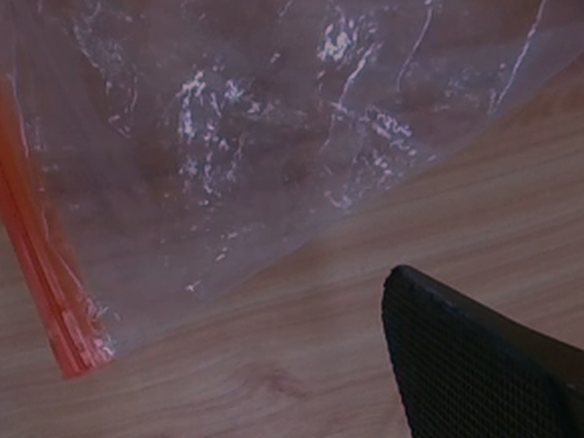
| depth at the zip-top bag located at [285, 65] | 8.2 in |
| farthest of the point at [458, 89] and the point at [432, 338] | the point at [458, 89] |
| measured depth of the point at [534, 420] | 3.9 in |
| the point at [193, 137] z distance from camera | 8.0 in |
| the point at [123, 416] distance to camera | 8.3 in |
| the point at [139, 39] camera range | 7.8 in |
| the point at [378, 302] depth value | 8.8 in |
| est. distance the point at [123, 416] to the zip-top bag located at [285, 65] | 4.1 in |
